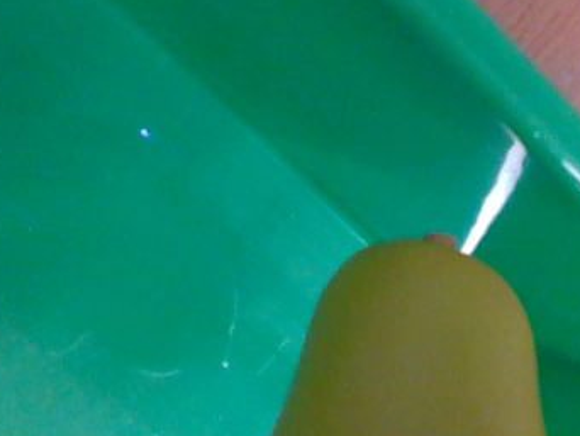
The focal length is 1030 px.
<question>Quick one: depth of the point at (436, 116), in cm? A rough figure will do.</question>
<answer>about 21 centimetres</answer>
<question>Distance between the point at (145, 33) and the point at (116, 433) please
(Unit: cm) A rough figure will do.</question>
<answer>about 11 centimetres</answer>
<question>Which object has the greater depth, the point at (116, 433) or the point at (567, 119)?</question>
<answer>the point at (116, 433)</answer>
<question>Estimate the distance from the camera to the point at (145, 33). (Unit: cm) A rough figure will do.</question>
<answer>about 29 centimetres</answer>
<question>If I'm looking through this camera, how far away is the point at (26, 399), in cm? A rough figure will do.</question>
<answer>about 30 centimetres</answer>
